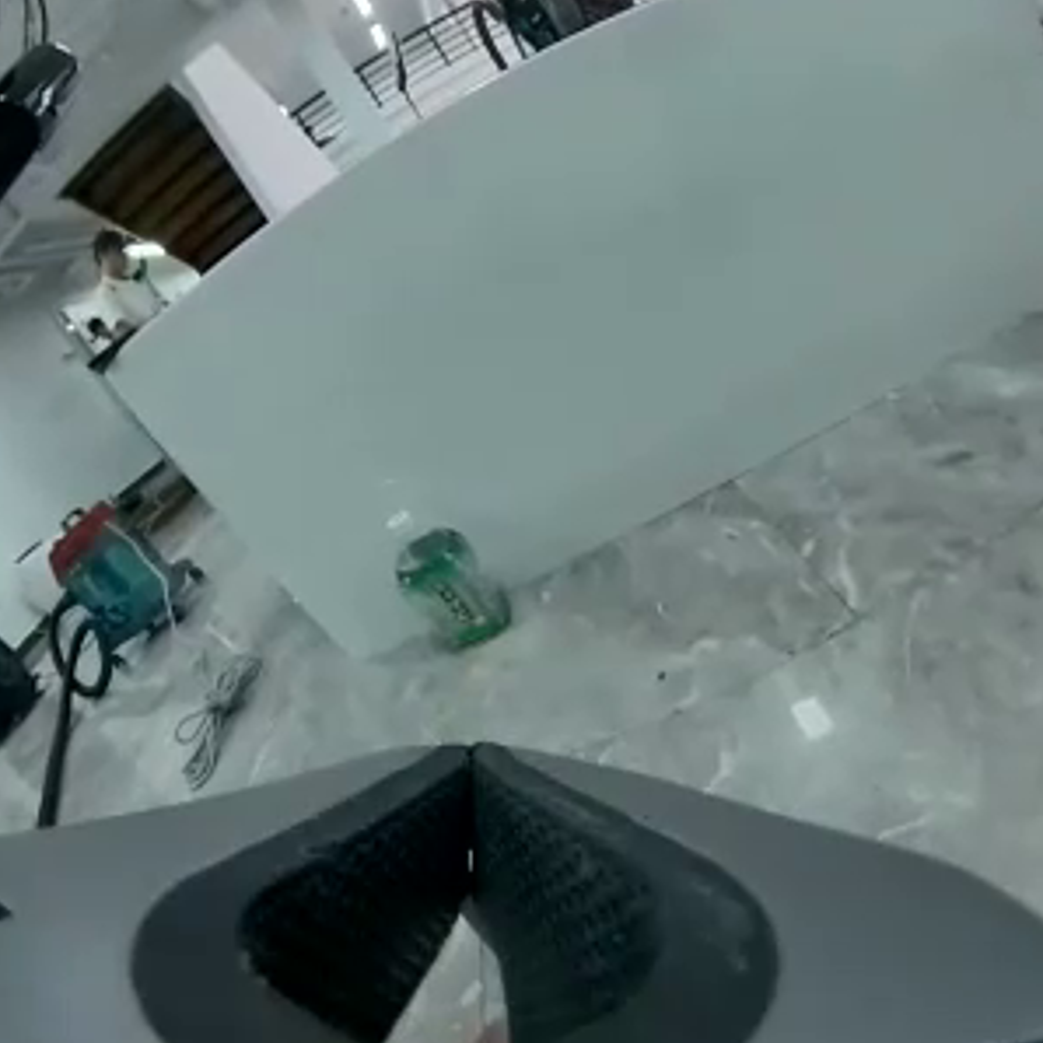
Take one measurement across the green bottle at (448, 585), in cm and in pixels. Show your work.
Actual size ≈ 19.7 cm
Edge pixels: (398, 515), (486, 637)
Size in pixels = sqrt((486 - 398)^2 + (637 - 515)^2) = 150 px
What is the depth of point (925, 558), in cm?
41.6
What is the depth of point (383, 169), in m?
0.509
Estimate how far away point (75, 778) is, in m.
1.072
